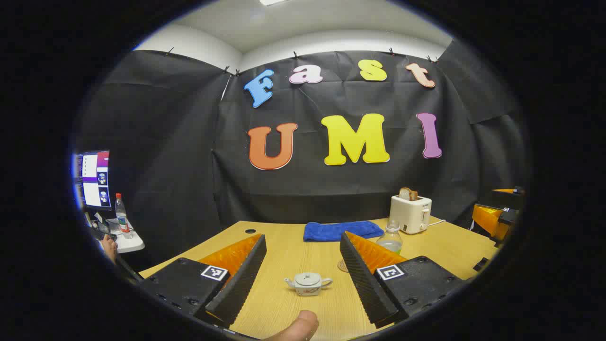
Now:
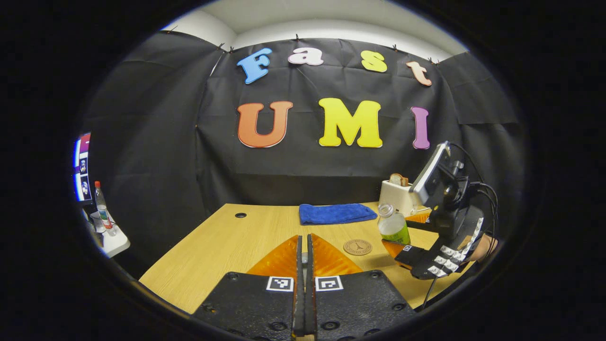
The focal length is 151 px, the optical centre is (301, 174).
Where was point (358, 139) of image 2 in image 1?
[363, 156]
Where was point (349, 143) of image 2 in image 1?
[355, 160]
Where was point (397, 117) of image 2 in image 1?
[404, 127]
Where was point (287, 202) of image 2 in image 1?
[297, 220]
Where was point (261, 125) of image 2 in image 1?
[269, 148]
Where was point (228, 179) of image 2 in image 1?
[242, 199]
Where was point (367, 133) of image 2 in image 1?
[372, 148]
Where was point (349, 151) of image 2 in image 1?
[355, 169]
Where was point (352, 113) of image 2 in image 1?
[355, 129]
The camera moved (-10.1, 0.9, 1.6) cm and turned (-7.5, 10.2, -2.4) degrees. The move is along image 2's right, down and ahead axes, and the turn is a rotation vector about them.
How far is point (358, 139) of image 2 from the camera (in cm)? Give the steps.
In image 1: (363, 156)
Lens distortion: too large to triangulate
Depth ≈ 72.5 cm
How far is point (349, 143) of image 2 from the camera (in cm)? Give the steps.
In image 1: (355, 160)
Lens distortion: too large to triangulate
Depth ≈ 73.1 cm
